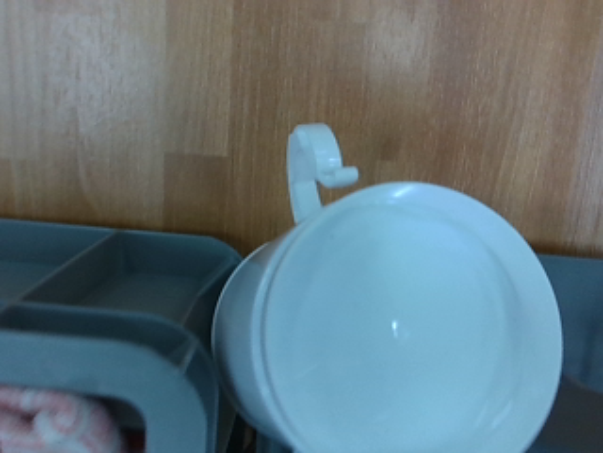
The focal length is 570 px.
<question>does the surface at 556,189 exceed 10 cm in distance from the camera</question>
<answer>yes</answer>
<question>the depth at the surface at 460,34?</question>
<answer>23.3 cm</answer>
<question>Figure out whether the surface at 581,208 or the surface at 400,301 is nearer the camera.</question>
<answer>the surface at 400,301</answer>
